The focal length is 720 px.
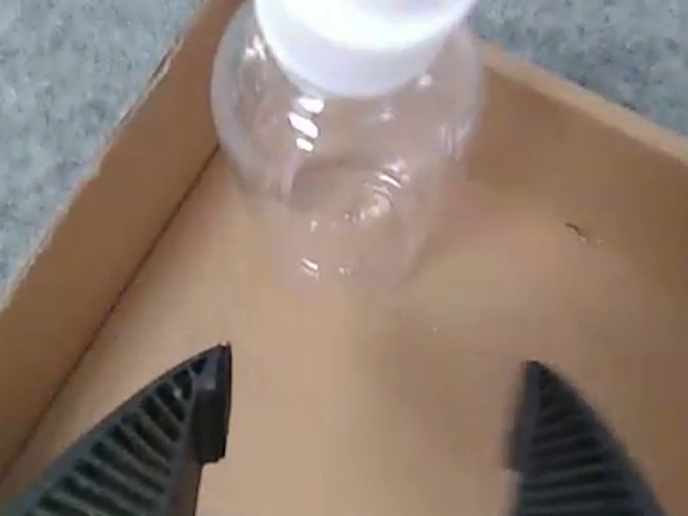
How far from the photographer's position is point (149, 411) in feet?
0.360

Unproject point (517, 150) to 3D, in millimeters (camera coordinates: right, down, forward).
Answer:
(43, -27, 181)

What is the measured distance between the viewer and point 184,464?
0.102 meters

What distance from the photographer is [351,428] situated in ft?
0.615

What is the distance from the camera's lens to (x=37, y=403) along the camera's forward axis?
7.21 inches

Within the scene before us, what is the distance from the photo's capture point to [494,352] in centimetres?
19.4

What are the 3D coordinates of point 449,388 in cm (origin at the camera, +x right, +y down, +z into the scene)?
(2.8, 3.4, 19.1)

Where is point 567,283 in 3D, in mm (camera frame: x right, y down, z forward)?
(61, 7, 200)

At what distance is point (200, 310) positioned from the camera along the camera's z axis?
19.6cm

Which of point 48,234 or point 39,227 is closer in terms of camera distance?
point 48,234

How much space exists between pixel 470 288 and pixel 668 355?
54 millimetres

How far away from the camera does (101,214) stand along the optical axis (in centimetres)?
16.7

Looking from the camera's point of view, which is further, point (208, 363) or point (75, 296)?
point (75, 296)

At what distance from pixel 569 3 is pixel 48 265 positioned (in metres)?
0.172

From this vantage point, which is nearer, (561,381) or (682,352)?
(561,381)

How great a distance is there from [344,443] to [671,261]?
0.319 ft

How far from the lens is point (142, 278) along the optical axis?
7.80 inches

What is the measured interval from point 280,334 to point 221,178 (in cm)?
4.9

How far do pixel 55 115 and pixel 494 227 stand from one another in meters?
0.133

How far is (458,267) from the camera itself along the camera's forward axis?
20.1cm

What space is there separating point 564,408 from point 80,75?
172mm

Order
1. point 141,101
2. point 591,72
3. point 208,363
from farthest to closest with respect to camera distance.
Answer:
point 591,72 > point 141,101 > point 208,363

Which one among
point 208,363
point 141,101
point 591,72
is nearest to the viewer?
point 208,363
